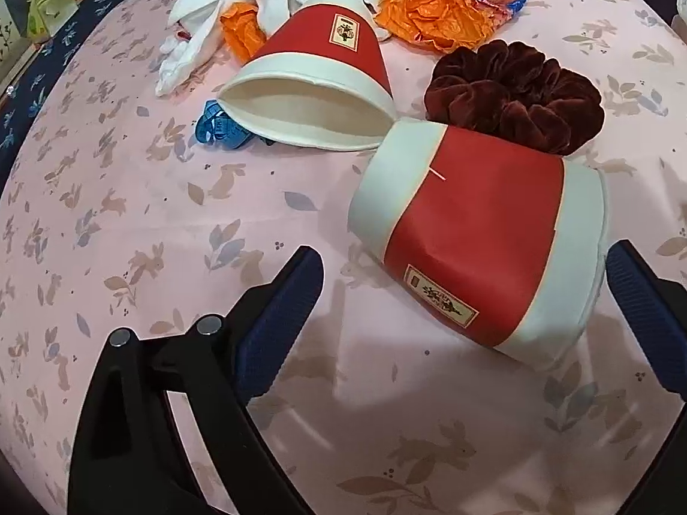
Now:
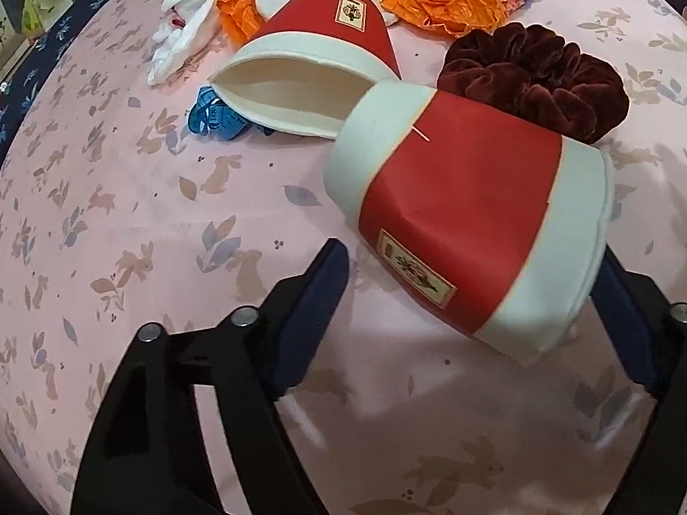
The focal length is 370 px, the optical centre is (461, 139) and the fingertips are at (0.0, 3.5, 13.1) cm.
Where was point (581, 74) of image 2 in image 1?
[559, 89]
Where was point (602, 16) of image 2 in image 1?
[588, 28]
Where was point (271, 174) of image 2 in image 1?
[273, 181]
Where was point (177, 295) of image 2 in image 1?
[187, 291]
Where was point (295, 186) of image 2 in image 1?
[294, 193]
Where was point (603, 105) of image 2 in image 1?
[578, 120]
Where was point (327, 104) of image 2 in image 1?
[322, 118]
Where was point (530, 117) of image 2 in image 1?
[509, 135]
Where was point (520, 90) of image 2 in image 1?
[499, 106]
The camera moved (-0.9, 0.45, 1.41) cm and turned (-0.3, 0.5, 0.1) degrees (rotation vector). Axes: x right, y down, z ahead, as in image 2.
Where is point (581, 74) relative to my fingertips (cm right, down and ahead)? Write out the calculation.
Match in image 1: (559, 89)
Lens distortion: too large to triangulate
Depth by eye: about 16.4 cm
Right of the camera: about 5.6 cm
Down from the camera: about -3.0 cm
Offset = (right, down, depth) - fingertips = (5.6, -3.0, 16.4) - (0.0, 3.5, 13.1) = (5.6, -6.5, 3.3) cm
Between the fingers? no
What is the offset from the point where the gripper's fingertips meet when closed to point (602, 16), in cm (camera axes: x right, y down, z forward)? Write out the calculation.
Match in image 1: (588, 28)
Lens distortion: too large to triangulate
Depth by eye: about 24.3 cm
Right of the camera: about 10.2 cm
Down from the camera: about -8.9 cm
Offset = (right, down, depth) - fingertips = (10.2, -8.9, 24.3) - (0.0, 3.5, 13.1) = (10.2, -12.4, 11.2) cm
Between the fingers? no
